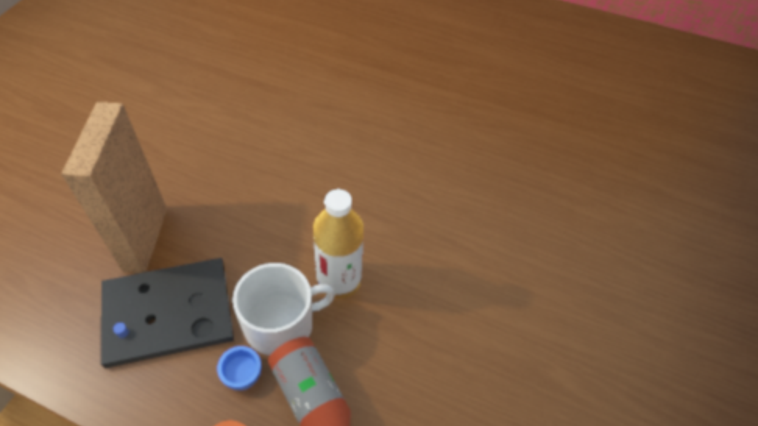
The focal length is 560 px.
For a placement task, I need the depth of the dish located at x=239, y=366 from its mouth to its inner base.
about 1.7 cm
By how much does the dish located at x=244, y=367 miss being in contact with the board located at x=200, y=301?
about 2.0 cm
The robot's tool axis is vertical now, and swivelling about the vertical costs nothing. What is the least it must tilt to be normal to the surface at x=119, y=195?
about 90°
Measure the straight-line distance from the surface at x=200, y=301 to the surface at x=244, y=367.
about 11.6 cm
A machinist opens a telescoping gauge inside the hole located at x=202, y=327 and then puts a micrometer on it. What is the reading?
about 3.0 cm
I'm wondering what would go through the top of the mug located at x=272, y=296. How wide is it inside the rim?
about 9.1 cm
